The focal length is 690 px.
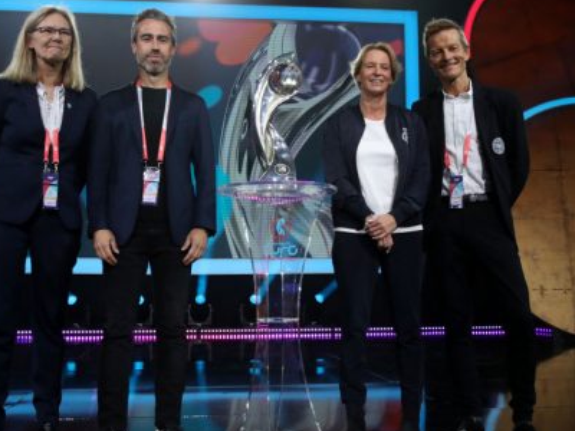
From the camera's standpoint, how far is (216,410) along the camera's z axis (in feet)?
10.6

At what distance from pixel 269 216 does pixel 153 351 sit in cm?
340

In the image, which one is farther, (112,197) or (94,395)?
(94,395)

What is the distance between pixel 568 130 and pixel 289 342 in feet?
16.8

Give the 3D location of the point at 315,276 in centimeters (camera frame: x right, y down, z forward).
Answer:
(26, 58, 655)

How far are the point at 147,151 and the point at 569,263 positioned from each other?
5253 millimetres

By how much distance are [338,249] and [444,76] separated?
2.51 feet

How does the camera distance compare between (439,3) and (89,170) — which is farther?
(439,3)

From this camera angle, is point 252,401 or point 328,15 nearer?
point 252,401

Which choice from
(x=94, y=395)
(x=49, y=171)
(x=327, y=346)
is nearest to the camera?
(x=49, y=171)

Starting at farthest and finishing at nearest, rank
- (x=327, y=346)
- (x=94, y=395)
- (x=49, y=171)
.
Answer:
(x=327, y=346) → (x=94, y=395) → (x=49, y=171)

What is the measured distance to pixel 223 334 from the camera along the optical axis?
626 centimetres

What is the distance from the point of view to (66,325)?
6166 millimetres

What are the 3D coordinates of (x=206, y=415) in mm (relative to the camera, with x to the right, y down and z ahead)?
(-366, 903, 3098)

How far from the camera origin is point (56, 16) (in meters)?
2.33

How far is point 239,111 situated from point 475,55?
2.29 meters

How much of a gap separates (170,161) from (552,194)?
5188 millimetres

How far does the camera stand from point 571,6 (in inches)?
263

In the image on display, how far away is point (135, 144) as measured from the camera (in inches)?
91.7

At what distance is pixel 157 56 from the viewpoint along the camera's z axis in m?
2.35

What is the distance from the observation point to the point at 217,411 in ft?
10.5

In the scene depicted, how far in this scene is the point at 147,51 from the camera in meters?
2.34

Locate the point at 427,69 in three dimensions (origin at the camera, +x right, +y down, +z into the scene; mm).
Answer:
(1349, -1405, 6713)
